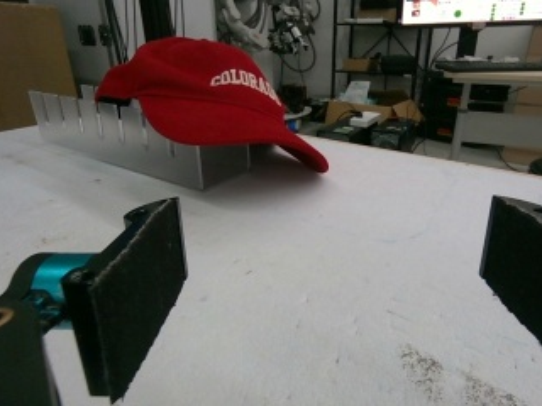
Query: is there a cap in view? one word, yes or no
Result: Yes
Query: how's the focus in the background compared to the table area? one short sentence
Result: The background is a bit softer than the table area, but still recognisable.
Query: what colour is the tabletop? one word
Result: White
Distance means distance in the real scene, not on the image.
Query: How distant is pixel (458, 17) from pixel (422, 327)?
Result: 1.676 m
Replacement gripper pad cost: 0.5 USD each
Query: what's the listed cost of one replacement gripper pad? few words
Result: 0.5 USD
